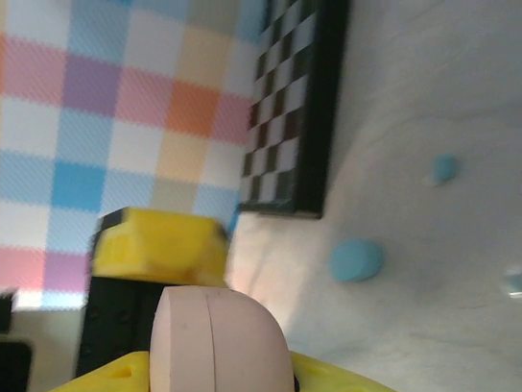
The distance separating the case seen at [220, 370] and the tiny light blue earbud seen at [442, 169] is roughly 320 mm.
The real-world width of the tiny light blue earbud is close to 19 mm.
Of the tiny light blue earbud and the case, the one in front from the camera's view is the case.
